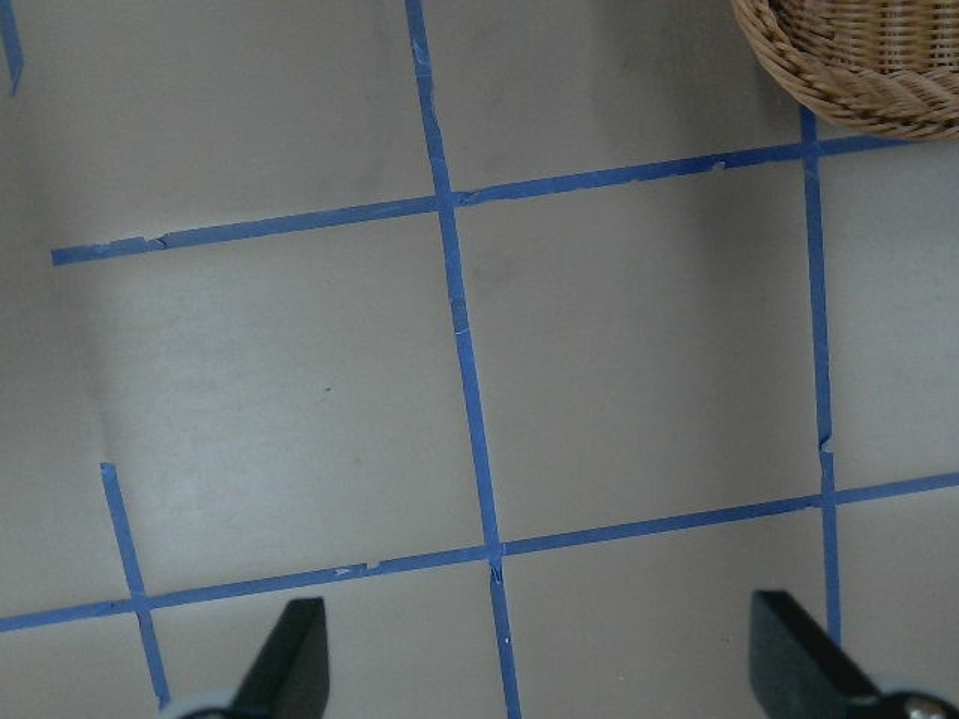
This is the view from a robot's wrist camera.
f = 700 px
* **fingertip plane to the wicker basket at (853, 68):** 28.8cm
* **the wicker basket at (853, 68) left/right of gripper:** Right
* **Image-frame vertical shift to point the jaws at the wicker basket at (853, 68):** Up
